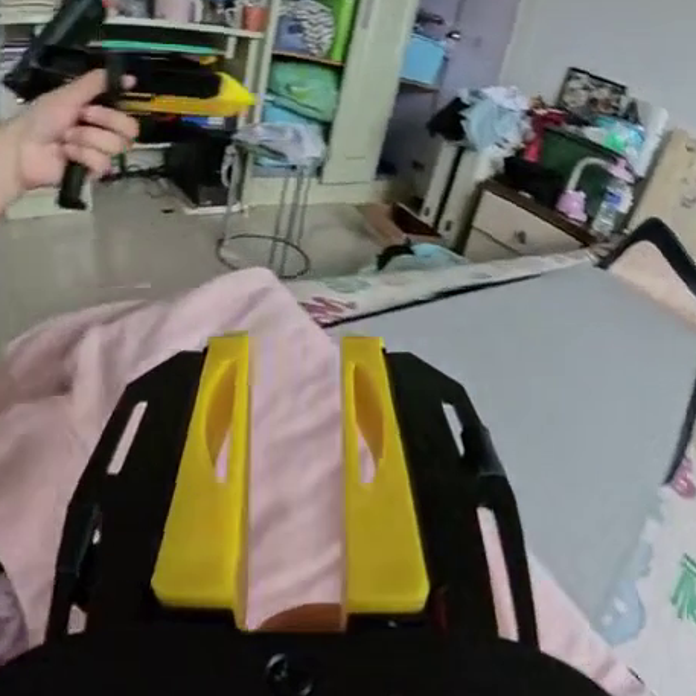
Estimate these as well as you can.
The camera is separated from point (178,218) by 1.95m.
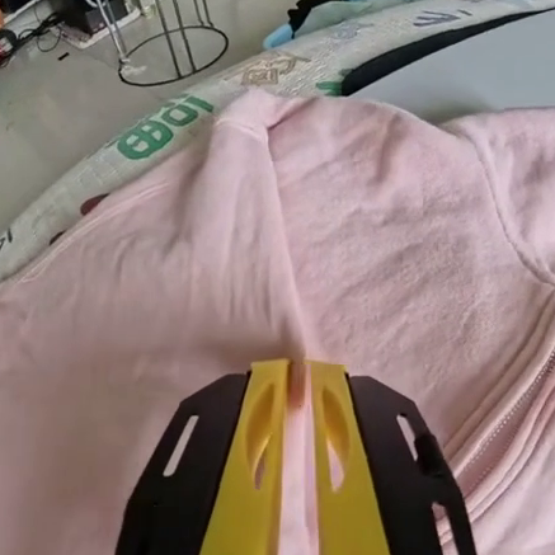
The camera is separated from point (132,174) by 0.27m.
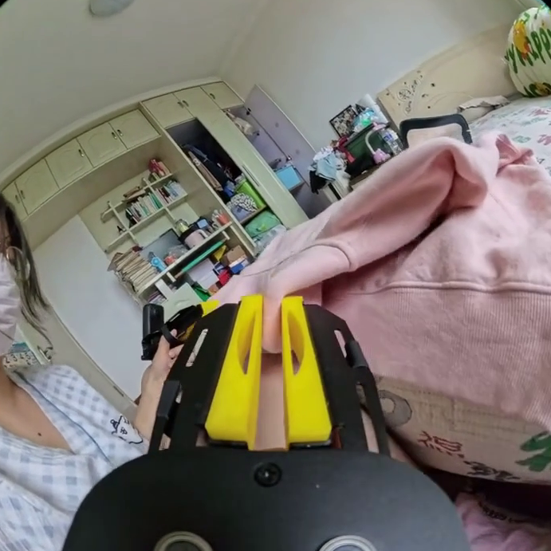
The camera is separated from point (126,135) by 1.97m.
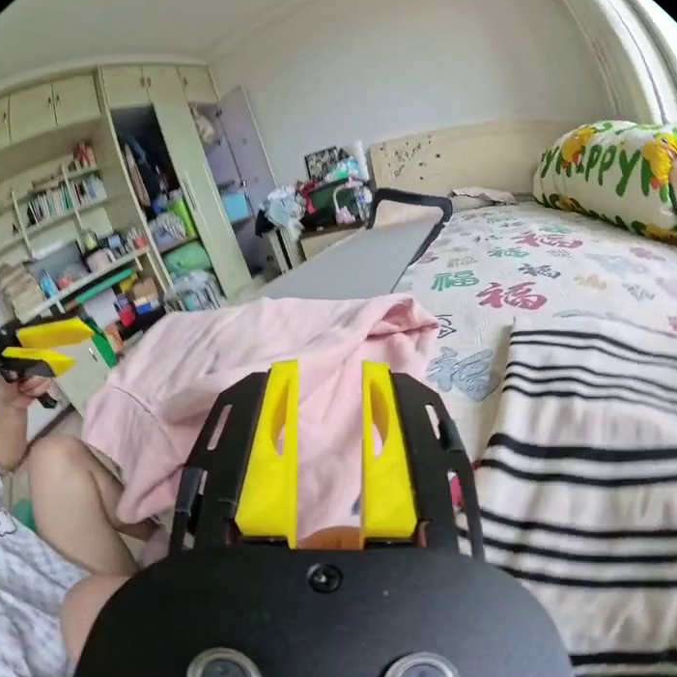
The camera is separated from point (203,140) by 2.32m.
